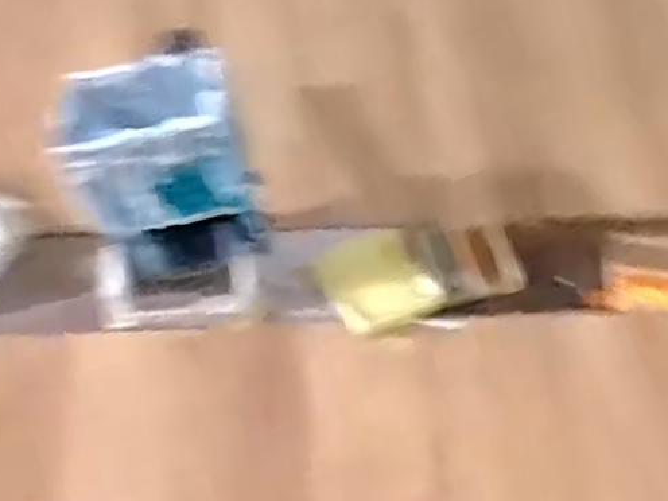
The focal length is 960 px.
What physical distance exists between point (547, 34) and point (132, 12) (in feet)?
1.322

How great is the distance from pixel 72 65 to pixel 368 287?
378mm

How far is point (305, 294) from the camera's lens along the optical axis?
0.759 metres

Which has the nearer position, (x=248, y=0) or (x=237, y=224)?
(x=237, y=224)

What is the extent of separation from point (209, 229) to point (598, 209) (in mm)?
353

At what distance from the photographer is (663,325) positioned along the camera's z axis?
727mm

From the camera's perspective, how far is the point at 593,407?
67.9cm

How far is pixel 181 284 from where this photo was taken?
717 mm

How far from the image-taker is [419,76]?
0.905 metres

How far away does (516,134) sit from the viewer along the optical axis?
2.860 feet

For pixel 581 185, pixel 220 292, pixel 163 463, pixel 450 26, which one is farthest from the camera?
pixel 450 26

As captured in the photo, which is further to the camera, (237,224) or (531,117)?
(531,117)

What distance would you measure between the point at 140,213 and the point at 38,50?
33.2cm

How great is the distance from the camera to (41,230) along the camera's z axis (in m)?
0.790

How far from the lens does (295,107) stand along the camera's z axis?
88.9 cm

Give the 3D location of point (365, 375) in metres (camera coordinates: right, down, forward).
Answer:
(0.023, 0.090, 0.689)

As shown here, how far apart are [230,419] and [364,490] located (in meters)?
0.106

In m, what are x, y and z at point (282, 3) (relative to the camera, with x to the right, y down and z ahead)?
(-0.050, -0.240, 0.944)

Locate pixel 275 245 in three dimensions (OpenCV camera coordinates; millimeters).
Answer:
(-46, -3, 752)

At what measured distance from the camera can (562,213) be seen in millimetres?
832

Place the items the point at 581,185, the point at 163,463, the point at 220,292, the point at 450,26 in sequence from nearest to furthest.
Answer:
1. the point at 163,463
2. the point at 220,292
3. the point at 581,185
4. the point at 450,26

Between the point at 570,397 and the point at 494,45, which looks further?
the point at 494,45

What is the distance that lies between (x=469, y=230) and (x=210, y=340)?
0.222 meters
